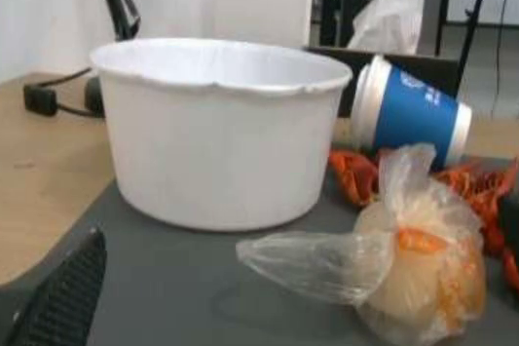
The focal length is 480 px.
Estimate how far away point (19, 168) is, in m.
0.47
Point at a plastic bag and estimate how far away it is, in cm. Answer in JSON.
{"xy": [410, 269], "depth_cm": 26.3}
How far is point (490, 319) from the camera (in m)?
0.30
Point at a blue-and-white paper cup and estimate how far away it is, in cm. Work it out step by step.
Location: (400, 110)
Endpoints: (354, 98), (469, 124)
Apparent size = √((469 − 354)² + (124 − 98)²) = 118 px
Real size ≈ 12.7 cm
Depth = focal length × real size / apparent size = 480 × 12.7 / 118 = 51.7 cm
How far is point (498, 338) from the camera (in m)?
0.29
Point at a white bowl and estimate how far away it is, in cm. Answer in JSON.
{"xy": [221, 125], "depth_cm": 34.1}
